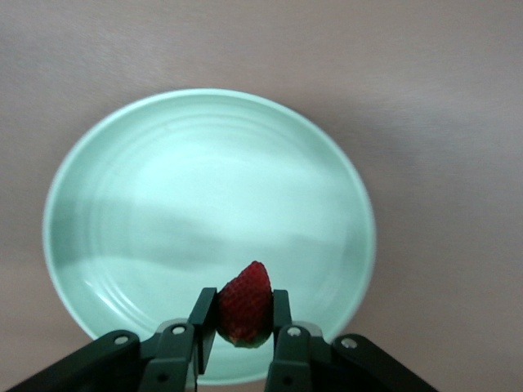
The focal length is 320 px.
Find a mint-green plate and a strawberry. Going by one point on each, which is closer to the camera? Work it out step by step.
Mint-green plate: pixel (198, 183), depth ≈ 20.0 cm
Strawberry: pixel (246, 297), depth ≈ 14.7 cm
Depths: 14.7 < 20.0
Closer: strawberry
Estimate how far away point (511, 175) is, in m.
0.216
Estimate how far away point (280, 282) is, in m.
0.224
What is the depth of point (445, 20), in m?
0.183
